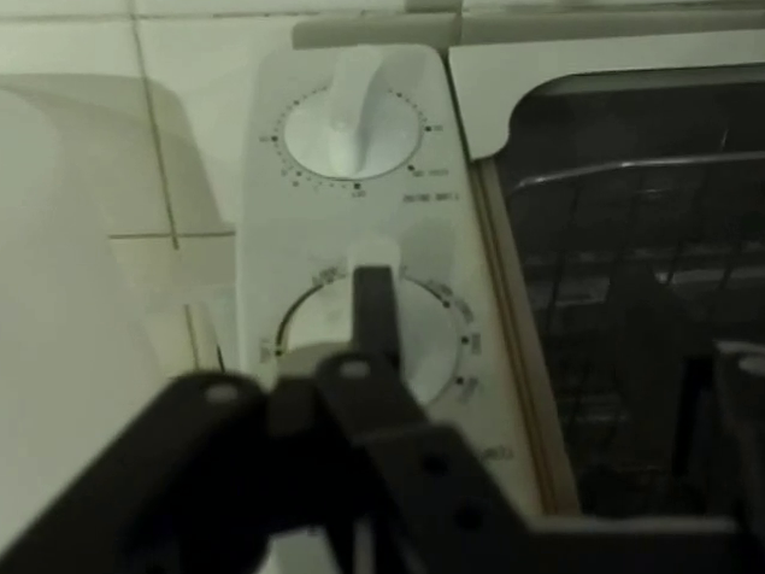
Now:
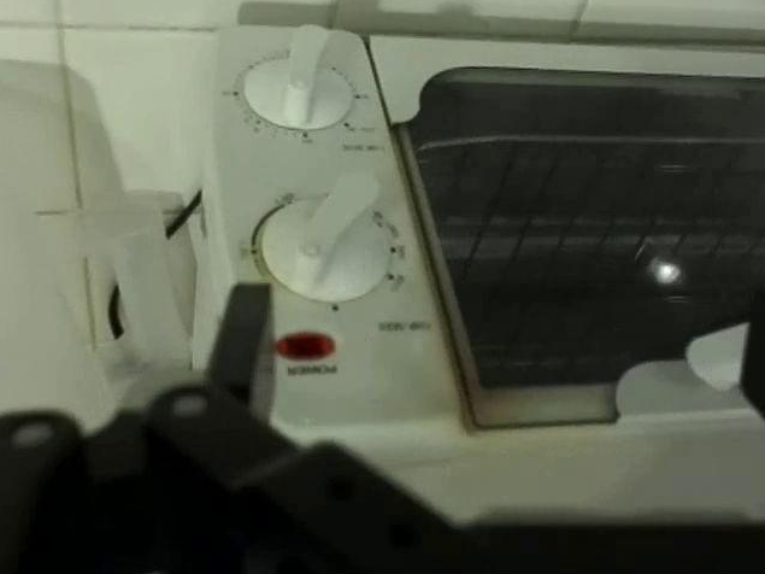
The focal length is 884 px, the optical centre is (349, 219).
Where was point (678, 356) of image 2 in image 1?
out of view
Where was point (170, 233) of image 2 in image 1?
hidden
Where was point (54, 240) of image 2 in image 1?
[147, 273]
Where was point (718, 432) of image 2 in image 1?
out of view
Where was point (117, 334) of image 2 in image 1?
hidden
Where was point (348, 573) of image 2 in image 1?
on the gripper
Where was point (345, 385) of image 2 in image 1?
hidden
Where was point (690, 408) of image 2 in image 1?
out of view
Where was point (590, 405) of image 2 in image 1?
out of view
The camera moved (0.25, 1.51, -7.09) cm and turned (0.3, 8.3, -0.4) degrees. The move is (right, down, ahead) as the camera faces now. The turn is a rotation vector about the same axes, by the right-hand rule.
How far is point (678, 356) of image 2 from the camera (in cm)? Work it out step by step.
Match in image 1: out of view, so can't triangulate
Estimated depth ≈ 28.3 cm
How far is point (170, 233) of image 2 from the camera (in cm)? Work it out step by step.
Match in image 1: hidden, so can't triangulate
Estimated depth ≈ 46.2 cm
